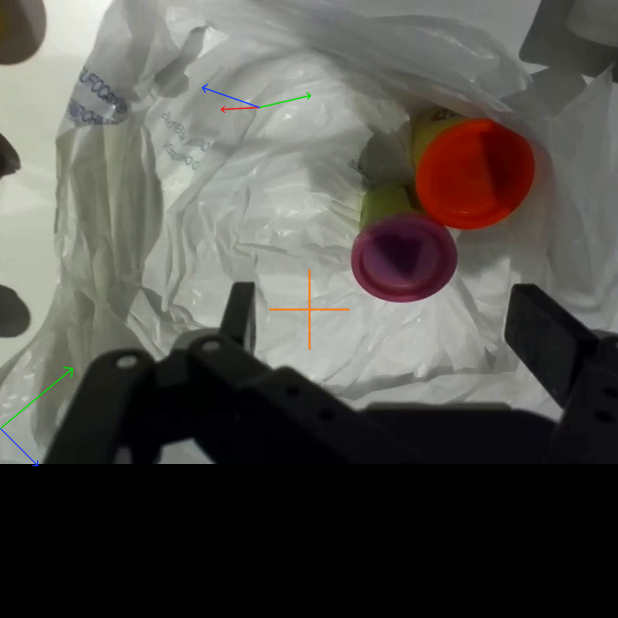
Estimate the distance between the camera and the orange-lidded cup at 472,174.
21.7 centimeters
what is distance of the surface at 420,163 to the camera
21.4 centimeters
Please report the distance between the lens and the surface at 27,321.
31.5 centimeters
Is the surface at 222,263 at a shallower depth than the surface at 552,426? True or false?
false
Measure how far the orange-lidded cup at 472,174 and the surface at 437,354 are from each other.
15.7 centimeters
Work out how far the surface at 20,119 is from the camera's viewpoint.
24.6 centimeters
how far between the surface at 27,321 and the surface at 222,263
14.8 centimeters
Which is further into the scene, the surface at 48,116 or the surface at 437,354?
the surface at 437,354
